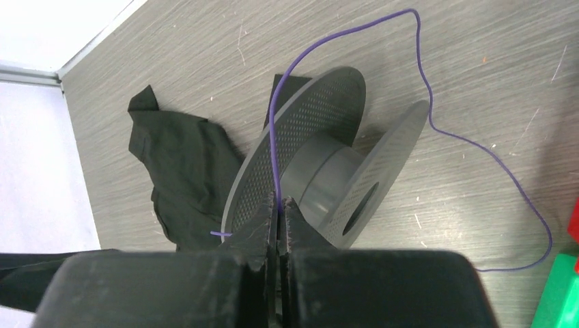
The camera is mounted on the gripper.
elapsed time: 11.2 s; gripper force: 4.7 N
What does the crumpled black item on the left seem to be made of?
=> It seems to be made of fabric.
I'd like the distance from the camera to pixel 410,60. No need to be exact. Spell it out.
=> thirty-one centimetres
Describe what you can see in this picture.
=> A dark grey spool lies on a wood-look surface next to a crumpled black cloth, with a purple cord running from my gripper and curving across the surface.
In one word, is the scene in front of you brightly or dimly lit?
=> Brightly
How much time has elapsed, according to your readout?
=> 11.2 seconds
